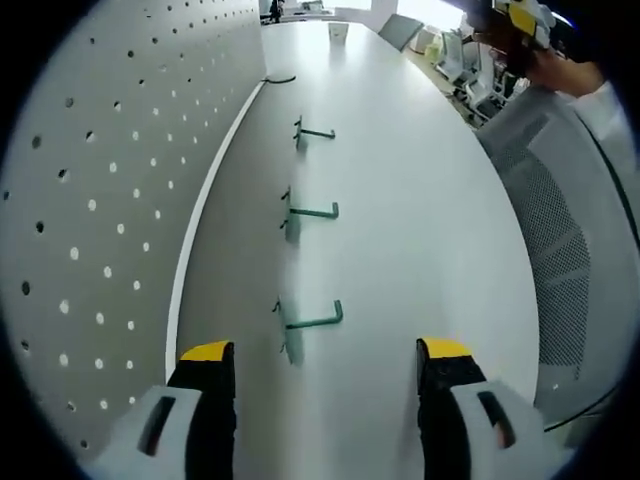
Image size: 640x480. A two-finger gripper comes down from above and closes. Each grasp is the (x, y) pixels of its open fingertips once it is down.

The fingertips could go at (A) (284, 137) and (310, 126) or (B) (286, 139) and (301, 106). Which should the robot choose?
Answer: A

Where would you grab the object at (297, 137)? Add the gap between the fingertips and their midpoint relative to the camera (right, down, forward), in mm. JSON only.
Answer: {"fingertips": [[289, 159], [306, 118]], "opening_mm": 78, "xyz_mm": [-27, -117, 208]}

